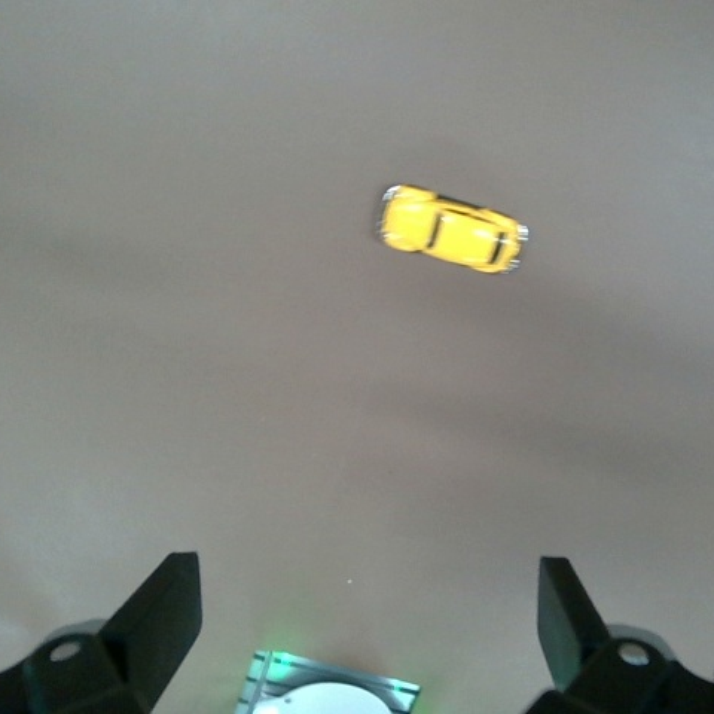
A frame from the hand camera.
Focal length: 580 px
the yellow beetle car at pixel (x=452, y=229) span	11.2cm
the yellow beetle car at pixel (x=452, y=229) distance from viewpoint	42.3cm
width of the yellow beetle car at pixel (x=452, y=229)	4.5cm
